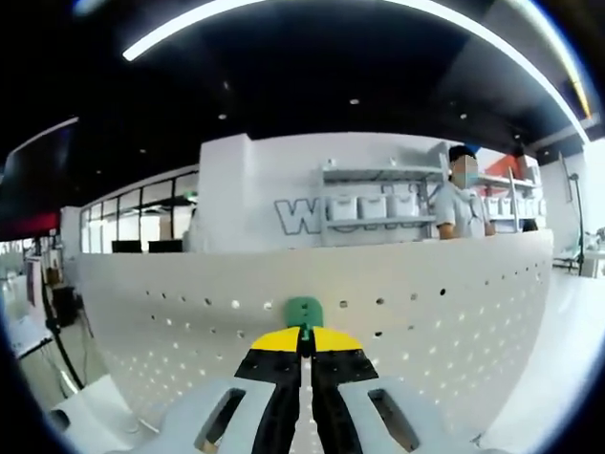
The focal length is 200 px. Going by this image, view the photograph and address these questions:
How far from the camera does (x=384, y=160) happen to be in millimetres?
2554

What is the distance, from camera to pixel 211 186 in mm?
2564

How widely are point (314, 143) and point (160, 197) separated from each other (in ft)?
10.691

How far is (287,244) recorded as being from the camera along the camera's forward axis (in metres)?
2.672

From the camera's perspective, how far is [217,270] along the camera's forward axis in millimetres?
138

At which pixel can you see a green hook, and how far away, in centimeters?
(303,311), 12.6 centimeters

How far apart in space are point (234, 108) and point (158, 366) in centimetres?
257.8

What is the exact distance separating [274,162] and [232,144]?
2.195 feet

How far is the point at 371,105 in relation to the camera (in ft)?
6.782

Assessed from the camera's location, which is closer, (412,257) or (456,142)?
(412,257)

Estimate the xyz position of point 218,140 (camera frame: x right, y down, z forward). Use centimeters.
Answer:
(-123.0, -126.6, 260.1)

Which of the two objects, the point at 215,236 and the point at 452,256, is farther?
the point at 215,236

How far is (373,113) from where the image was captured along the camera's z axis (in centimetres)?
220.1

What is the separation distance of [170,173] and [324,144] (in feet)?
9.998

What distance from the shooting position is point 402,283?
0.124 meters

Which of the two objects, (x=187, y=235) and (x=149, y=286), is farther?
(x=187, y=235)

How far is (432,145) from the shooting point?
96.94 inches

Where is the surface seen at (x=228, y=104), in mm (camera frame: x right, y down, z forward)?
(-869, -1450, 1966)
